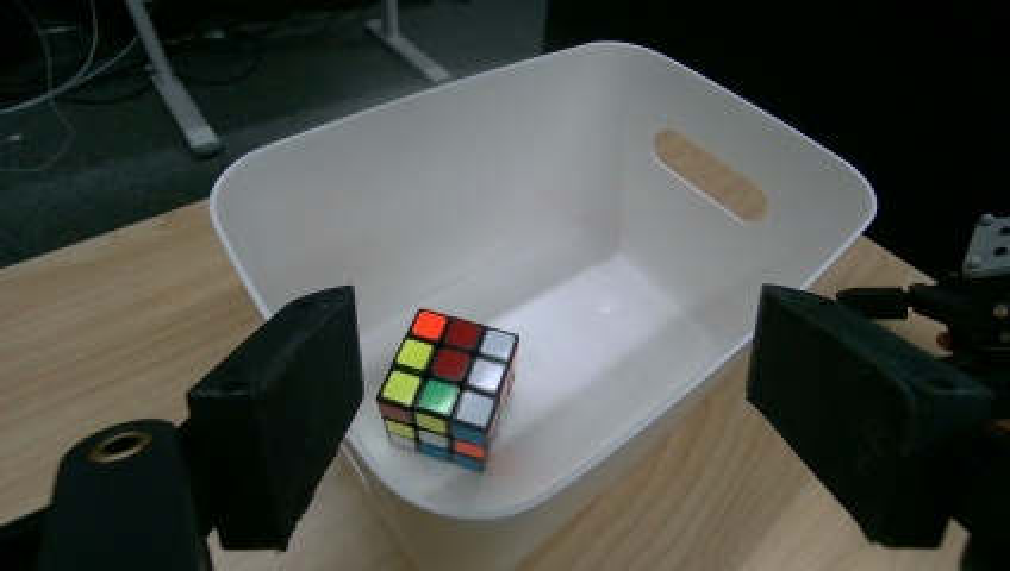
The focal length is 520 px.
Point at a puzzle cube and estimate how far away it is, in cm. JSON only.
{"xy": [446, 384], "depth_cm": 24.8}
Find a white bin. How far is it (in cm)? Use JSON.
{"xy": [484, 201], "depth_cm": 32.8}
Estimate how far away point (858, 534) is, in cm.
28.5
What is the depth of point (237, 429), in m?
0.06
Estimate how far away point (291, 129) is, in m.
1.49
